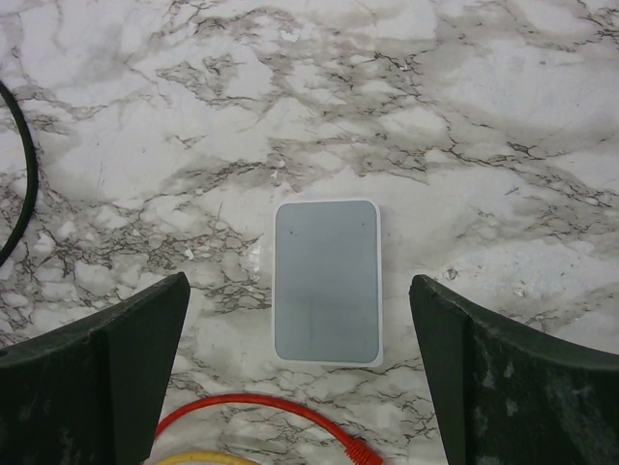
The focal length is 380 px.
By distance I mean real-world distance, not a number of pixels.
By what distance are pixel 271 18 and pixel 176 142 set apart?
0.12 metres

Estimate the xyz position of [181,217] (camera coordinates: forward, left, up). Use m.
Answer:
(0.286, 0.099, 0.013)

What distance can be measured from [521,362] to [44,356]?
9.2cm

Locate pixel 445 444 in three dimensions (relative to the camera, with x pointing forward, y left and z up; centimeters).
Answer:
(11.3, -4.0, -6.3)

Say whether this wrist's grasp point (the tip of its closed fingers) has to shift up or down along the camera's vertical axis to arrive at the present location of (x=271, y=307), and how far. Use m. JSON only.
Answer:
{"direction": "down", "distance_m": 0.031}

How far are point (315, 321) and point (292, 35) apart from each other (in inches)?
8.31

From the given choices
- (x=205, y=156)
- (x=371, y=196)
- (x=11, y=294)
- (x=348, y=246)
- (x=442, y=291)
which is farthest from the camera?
(x=11, y=294)

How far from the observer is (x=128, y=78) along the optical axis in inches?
12.23

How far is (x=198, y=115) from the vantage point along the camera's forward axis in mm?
293

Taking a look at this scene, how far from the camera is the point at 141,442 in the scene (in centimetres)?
11.0

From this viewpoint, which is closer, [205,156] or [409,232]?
[409,232]

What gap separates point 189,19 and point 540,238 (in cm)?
30.9

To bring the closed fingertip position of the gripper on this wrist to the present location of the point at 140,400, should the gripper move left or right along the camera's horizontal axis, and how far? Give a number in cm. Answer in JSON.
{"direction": "left", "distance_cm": 4.4}

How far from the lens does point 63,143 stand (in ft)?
1.04

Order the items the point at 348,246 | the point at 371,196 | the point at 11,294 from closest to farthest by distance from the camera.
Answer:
the point at 348,246 → the point at 371,196 → the point at 11,294

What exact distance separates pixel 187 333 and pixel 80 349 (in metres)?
0.20

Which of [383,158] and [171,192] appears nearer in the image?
[383,158]

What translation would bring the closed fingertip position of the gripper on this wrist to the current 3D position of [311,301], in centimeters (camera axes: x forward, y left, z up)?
(8.8, -0.5, -2.2)

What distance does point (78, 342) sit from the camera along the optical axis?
8.4 centimetres

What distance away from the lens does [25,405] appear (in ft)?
0.22

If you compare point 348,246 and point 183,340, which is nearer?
point 348,246

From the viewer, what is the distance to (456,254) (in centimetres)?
24.4

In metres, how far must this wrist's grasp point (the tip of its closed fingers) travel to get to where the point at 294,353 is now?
0.10

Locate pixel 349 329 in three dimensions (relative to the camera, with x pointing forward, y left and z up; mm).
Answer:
(230, -23, -57)

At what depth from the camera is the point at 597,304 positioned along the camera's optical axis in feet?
0.74

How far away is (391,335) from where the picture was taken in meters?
0.25

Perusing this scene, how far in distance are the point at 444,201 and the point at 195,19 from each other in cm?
24.3
